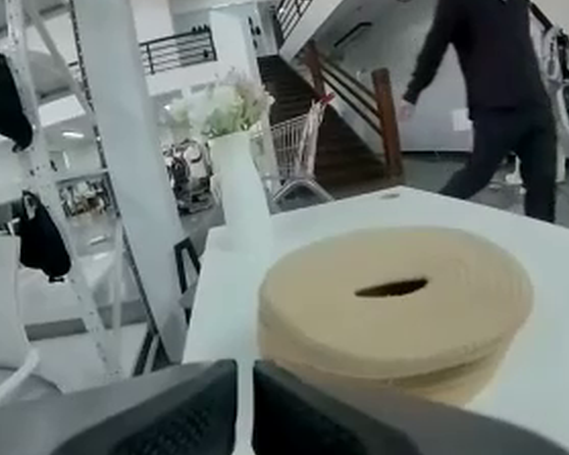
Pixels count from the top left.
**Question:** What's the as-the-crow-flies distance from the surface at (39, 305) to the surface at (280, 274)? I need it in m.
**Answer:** ~0.996 metres

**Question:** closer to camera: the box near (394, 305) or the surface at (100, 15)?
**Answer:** the box near (394, 305)

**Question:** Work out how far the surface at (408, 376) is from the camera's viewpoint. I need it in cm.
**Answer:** ~17.9 centimetres

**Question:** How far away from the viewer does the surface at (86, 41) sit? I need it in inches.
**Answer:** ~39.5 inches

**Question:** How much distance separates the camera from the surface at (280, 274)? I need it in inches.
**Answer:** ~9.6 inches

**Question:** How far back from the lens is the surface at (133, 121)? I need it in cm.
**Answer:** ~113.0 centimetres

